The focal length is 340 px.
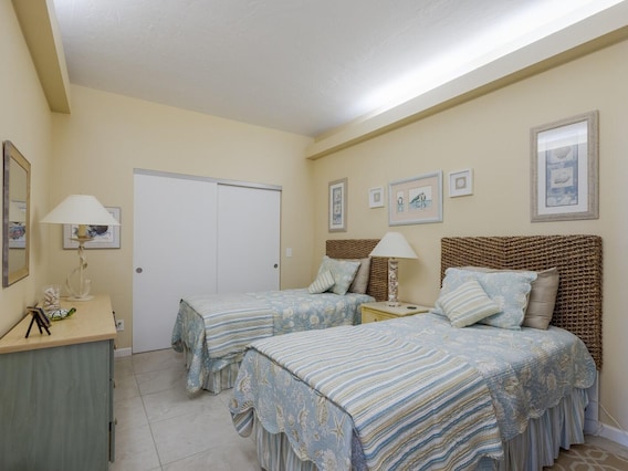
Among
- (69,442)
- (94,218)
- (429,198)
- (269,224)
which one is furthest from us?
(269,224)

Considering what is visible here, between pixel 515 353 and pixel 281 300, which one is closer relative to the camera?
pixel 515 353

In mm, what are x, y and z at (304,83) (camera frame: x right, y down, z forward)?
(-87, -1444, 3183)

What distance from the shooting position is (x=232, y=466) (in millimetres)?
1813

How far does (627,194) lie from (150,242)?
4.07 m

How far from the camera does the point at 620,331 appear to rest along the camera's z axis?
6.55 feet

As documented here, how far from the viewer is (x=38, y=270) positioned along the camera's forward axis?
8.82ft

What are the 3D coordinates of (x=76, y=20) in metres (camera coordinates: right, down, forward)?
(-1.63, -1.48, 2.33)

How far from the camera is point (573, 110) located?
2.22 meters

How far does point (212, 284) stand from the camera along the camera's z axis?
4072 millimetres

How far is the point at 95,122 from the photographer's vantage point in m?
3.42

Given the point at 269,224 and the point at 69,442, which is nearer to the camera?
the point at 69,442

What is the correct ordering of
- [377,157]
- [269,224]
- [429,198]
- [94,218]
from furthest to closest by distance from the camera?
[269,224]
[377,157]
[429,198]
[94,218]

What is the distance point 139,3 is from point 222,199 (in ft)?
7.39

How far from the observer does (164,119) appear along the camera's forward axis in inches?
148

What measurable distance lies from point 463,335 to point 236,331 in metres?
1.69

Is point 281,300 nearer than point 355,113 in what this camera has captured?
Yes

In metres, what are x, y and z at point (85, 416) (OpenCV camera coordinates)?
(-1.07, 0.85, 1.58)

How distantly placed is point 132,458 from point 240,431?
0.65 metres

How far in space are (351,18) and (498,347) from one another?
87.8 inches

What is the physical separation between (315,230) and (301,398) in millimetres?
3572

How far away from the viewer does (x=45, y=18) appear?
1.86 meters

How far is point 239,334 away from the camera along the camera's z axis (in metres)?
2.72
